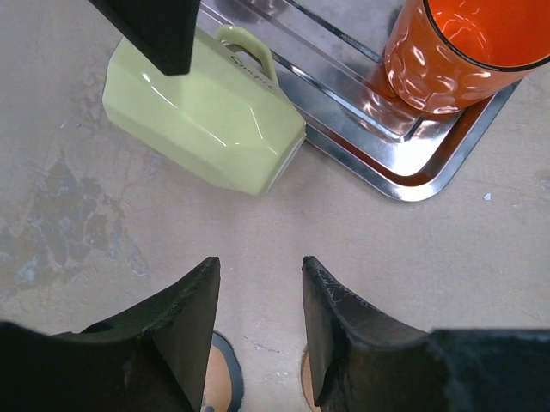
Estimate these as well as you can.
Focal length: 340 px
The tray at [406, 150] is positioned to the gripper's right.
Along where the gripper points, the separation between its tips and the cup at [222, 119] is 3.2 inches.
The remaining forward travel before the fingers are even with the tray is 4.9 inches.
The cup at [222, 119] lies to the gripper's left.
